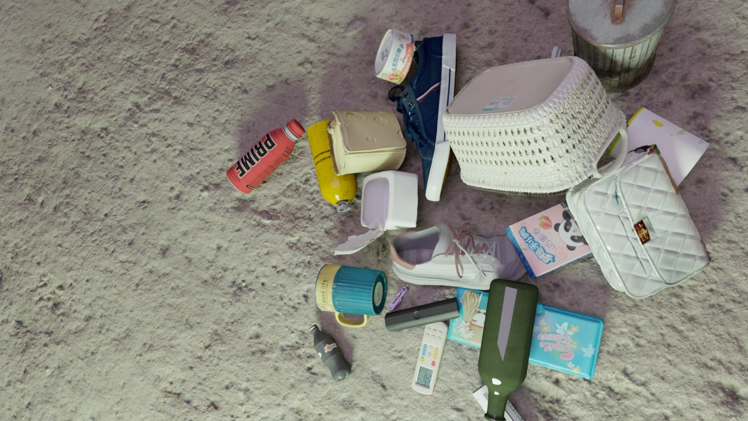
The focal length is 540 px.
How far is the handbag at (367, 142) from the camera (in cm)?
93.9
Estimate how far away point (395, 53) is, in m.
0.896
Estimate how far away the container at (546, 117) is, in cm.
78.3
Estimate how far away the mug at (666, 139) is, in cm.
78.8
